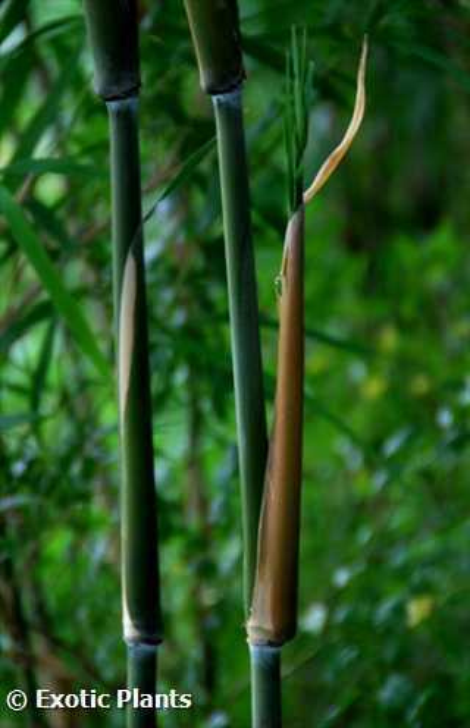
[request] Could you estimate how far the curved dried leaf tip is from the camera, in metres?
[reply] 1.05 m
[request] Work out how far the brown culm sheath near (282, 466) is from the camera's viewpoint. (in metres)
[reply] 1.04 m
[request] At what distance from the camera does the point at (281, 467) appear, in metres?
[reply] 1.04 m
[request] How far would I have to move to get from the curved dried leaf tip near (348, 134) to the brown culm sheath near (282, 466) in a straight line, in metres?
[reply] 0.18 m
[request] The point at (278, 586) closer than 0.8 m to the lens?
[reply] no
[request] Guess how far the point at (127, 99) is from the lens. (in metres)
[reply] 1.07 m
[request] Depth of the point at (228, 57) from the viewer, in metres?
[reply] 1.04 m
